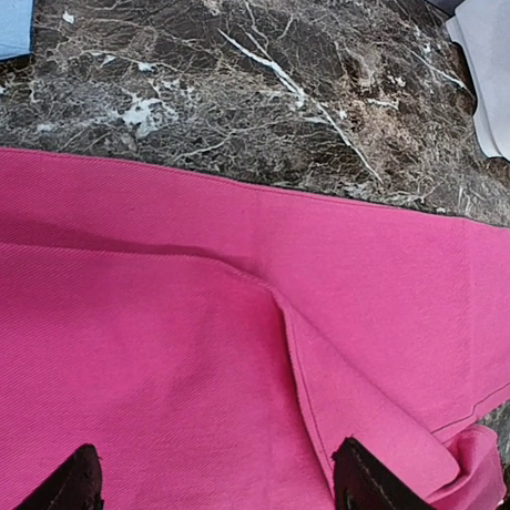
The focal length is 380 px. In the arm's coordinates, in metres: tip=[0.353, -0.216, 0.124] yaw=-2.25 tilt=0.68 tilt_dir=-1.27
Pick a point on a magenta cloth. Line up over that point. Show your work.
Magenta cloth: at (208, 328)
Going straight down, the gripper lands at: (137, 393)
Offset right in the image ~ 0.039 m
Offset up in the image ~ 0.031 m
Image right, in the arm's axes = (cos(yaw), sin(yaw)) = (cos(-2.25), sin(-2.25)) = (-0.628, -0.778)
Image up, in the arm's axes = (-sin(yaw), cos(yaw)) = (0.778, -0.628)
Move = offset right * image right + offset up * image up = 0.039 * (-0.628, -0.778) + 0.031 * (0.778, -0.628) = (0.000, -0.050) m
Goal = tip + move = (0.353, -0.216) + (0.000, -0.050) = (0.353, -0.266) m
Distance to move = sqrt(0.000**2 + (-0.050)**2) = 0.050 m
Lined up before the move (within 0.02 m)? 0.050 >= 0.02, so no
